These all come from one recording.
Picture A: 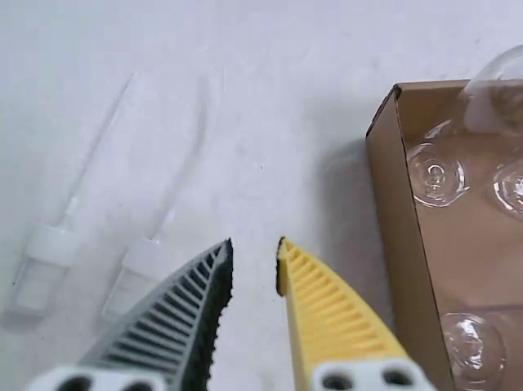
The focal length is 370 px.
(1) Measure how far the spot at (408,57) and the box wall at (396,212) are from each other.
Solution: Around 12.9 centimeters.
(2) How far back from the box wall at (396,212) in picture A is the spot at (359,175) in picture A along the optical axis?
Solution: Around 3.7 centimeters.
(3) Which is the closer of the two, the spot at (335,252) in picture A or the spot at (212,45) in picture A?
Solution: The spot at (335,252) in picture A.
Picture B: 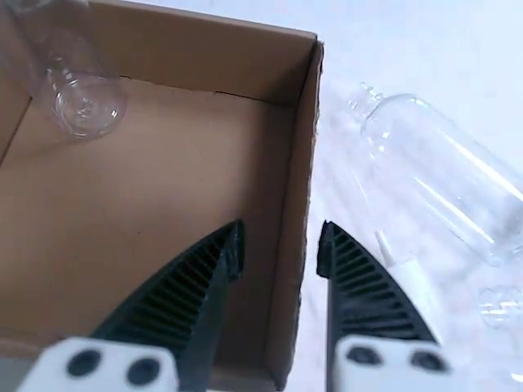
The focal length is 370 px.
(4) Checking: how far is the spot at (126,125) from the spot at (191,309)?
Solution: Around 14.9 centimeters.
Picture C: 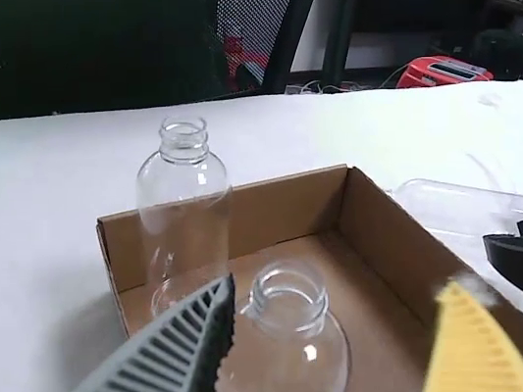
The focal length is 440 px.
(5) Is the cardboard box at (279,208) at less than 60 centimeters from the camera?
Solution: Yes.
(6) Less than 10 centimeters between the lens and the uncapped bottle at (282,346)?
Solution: No.
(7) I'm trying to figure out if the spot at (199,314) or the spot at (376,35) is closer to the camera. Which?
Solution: The spot at (199,314).
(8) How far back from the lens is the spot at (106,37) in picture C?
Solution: Around 49.4 centimeters.
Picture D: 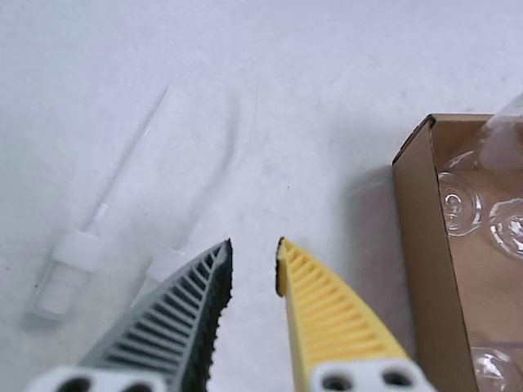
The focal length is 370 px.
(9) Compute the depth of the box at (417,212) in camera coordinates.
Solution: Around 19.1 centimeters.
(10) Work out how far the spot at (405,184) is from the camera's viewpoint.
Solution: Around 20.9 centimeters.
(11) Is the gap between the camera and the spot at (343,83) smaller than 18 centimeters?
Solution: No.
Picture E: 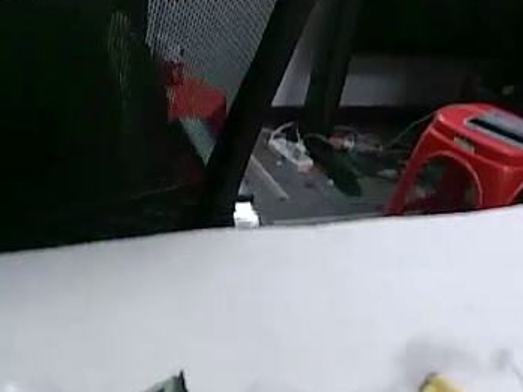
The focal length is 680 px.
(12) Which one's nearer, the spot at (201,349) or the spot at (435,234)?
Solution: The spot at (201,349).
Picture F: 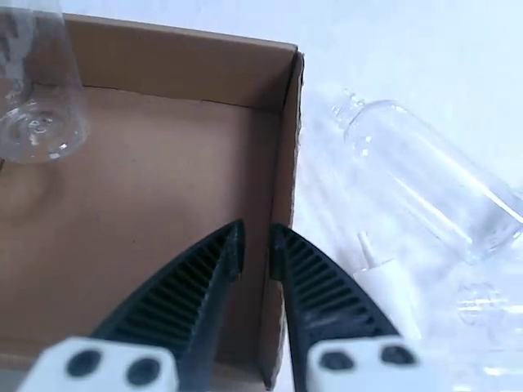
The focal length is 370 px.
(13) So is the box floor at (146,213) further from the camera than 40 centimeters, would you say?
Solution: No.
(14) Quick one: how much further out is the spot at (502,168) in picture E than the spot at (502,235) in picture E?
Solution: Around 88.5 centimeters.
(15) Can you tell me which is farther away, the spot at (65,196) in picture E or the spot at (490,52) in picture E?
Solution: The spot at (490,52) in picture E.
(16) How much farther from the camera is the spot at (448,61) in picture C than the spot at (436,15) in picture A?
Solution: 133.5 centimeters.
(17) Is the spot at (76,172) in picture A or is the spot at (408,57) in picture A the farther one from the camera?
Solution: The spot at (408,57) in picture A.
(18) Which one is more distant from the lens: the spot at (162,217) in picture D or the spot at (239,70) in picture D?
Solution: The spot at (239,70) in picture D.
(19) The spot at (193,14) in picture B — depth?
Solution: Around 17.3 centimeters.
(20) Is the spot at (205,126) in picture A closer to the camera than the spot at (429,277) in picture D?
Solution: No.
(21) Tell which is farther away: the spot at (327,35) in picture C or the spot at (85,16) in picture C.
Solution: The spot at (327,35) in picture C.
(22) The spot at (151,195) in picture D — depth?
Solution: Around 21.5 centimeters.
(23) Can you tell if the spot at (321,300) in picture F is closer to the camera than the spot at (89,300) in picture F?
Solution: Yes.
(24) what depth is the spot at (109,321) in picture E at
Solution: Around 35.9 centimeters.
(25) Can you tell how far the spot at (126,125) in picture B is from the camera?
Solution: Around 21.2 centimeters.
